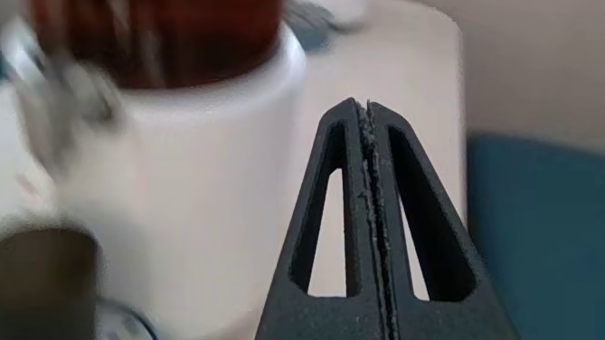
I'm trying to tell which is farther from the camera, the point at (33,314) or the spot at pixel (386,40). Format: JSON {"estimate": "spot at pixel (386,40)"}
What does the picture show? A close view past black gripper fingers shows a blurry white rounded object with a dark reddish-brown part above it, a silvery piece at the left, and a teal area at the right.
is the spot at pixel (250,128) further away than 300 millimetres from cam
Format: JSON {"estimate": true}
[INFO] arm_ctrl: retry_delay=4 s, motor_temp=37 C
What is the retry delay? 4 s
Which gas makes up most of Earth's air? Nitrogen makes up most of Earth's air.
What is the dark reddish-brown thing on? It is on top of a white rounded object.
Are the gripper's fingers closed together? Yes, the fingers are touching.
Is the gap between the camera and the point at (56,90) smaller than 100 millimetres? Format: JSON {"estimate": false}
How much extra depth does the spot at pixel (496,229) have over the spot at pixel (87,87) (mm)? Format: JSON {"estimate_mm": 799}
